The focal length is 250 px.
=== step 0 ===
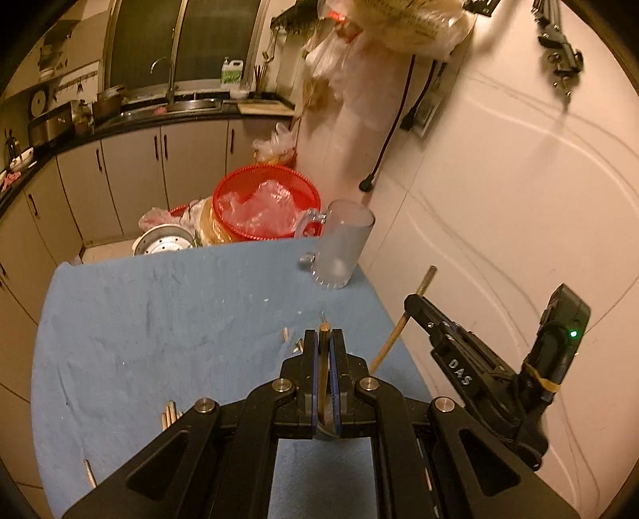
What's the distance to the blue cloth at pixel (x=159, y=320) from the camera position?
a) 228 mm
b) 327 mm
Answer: b
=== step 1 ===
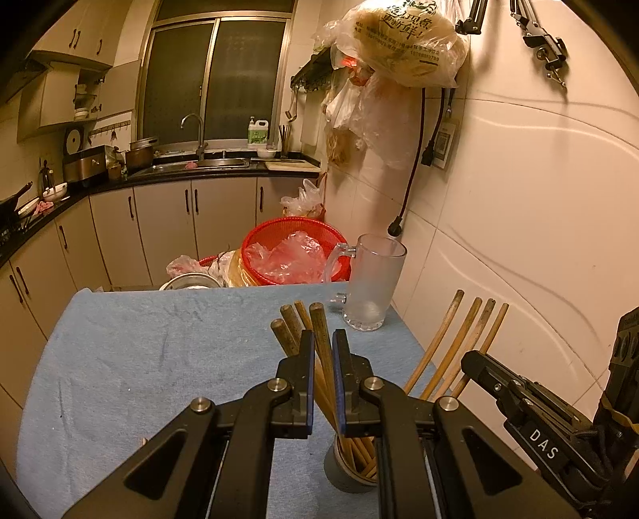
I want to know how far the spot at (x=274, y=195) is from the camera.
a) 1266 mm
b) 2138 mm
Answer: a
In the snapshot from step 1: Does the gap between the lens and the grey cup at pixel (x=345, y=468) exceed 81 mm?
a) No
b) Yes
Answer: b
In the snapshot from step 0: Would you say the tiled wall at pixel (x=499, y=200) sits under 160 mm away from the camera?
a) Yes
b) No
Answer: b
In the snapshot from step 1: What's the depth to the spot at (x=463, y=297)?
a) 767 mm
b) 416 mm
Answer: b
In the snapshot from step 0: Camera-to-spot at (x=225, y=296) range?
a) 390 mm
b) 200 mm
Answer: a
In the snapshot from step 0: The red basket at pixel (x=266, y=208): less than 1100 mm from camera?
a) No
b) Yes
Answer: b
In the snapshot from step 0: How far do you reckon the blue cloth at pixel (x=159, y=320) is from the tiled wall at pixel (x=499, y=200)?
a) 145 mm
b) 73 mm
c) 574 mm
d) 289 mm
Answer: c
